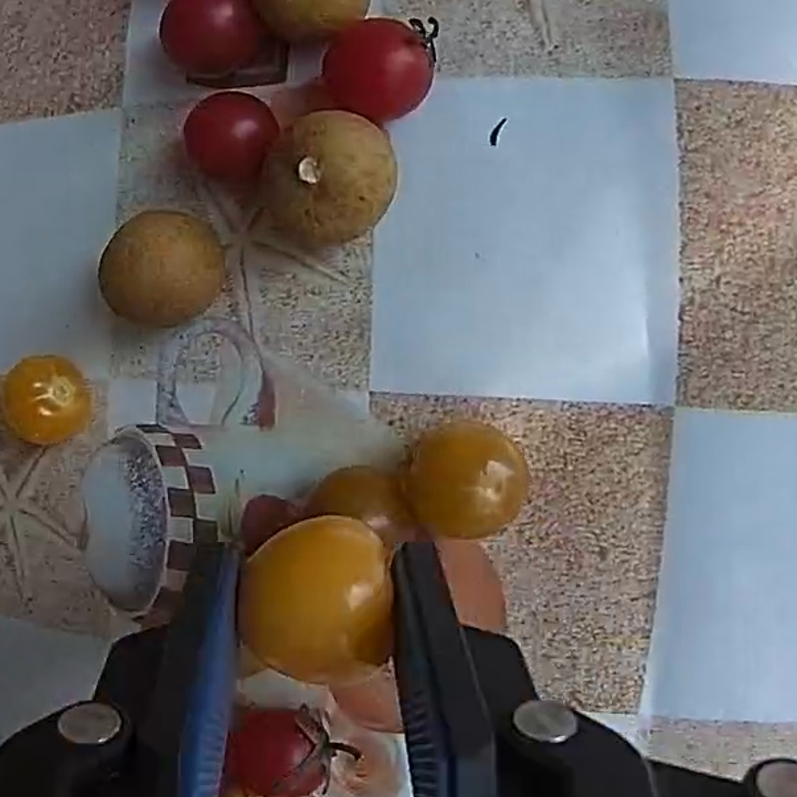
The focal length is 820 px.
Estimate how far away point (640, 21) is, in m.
0.15
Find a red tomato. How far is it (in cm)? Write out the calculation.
Location: (378, 62)
Edge pixels: (325, 50), (430, 85)
Size in the image = sqrt((430 - 325)**2 + (85 - 50)**2) = 111 px
True size ~ 2.1 cm
Depth = focal length * true size / size in the image = 820 * 2.1 / 111 = 15.5 cm
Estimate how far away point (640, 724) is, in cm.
15.1
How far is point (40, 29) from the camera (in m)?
0.20
